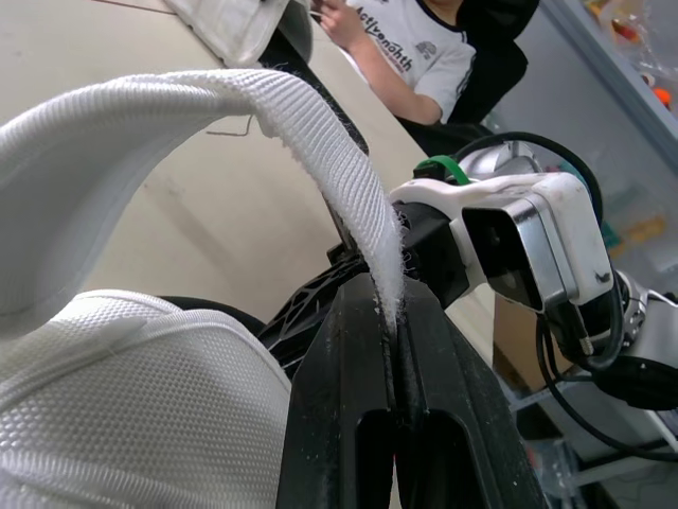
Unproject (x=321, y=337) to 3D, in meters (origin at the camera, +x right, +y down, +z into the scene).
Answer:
(-0.003, 0.014, 0.071)

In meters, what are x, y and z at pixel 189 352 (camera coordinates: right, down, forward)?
(-0.038, 0.025, 0.104)

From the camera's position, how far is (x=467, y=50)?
103.6 cm

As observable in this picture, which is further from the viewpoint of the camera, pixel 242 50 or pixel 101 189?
pixel 242 50

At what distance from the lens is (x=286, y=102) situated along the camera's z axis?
6.5 centimetres

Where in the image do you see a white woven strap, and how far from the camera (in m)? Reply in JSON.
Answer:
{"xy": [265, 117], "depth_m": 0.064}

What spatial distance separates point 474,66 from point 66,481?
118.8 cm

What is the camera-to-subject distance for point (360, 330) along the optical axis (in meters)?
0.069

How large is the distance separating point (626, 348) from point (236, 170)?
0.942 feet

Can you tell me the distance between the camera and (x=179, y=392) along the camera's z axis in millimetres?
97

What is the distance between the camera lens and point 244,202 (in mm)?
257

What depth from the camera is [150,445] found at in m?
0.089

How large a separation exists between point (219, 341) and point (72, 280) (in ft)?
0.129

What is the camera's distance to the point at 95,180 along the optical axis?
0.073 meters

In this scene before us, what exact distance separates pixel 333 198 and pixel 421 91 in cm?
103.2

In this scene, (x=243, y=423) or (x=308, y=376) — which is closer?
(x=308, y=376)

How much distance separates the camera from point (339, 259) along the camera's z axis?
0.206 meters

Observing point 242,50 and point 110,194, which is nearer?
point 110,194
